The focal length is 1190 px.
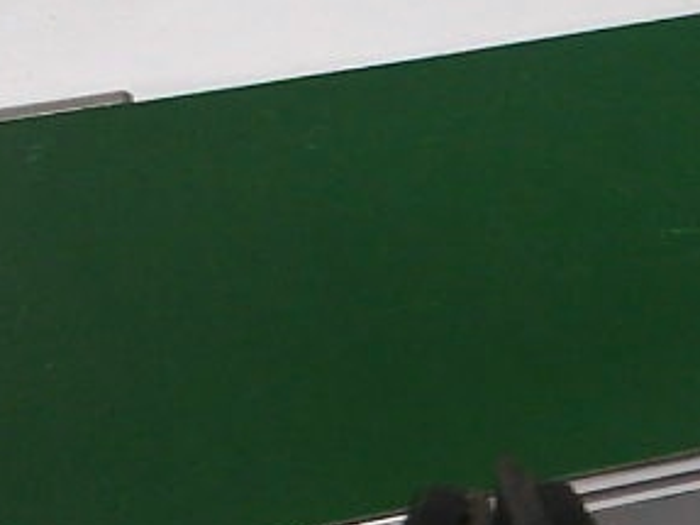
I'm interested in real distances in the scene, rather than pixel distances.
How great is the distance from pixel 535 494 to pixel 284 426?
0.203 meters

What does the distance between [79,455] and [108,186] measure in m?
0.086

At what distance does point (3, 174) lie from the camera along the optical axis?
1.195ft

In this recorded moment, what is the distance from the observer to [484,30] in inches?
18.92

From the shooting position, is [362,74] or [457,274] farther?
[362,74]

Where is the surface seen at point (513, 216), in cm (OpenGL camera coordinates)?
(4.7, 1.3, -33.9)

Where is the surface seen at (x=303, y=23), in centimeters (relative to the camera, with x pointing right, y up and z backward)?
(-1.8, 9.6, -49.0)

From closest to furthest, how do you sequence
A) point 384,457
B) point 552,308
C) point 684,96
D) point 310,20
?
point 384,457 → point 552,308 → point 684,96 → point 310,20

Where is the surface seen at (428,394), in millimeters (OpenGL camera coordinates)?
(20, -34, -309)

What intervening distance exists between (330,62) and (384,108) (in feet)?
0.380

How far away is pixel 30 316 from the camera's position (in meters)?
0.335

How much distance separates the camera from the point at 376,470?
298 mm

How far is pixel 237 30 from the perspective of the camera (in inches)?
19.28

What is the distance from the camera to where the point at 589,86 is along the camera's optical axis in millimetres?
364

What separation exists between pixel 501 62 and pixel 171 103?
102 mm

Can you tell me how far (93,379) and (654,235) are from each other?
157 mm

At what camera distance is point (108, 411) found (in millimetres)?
315

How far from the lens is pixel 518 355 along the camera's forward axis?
0.313 metres

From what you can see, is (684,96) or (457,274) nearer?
(457,274)

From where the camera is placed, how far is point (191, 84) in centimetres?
47.4

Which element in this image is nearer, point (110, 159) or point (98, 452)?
point (98, 452)

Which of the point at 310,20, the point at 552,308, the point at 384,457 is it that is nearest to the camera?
the point at 384,457

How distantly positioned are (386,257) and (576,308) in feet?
0.181
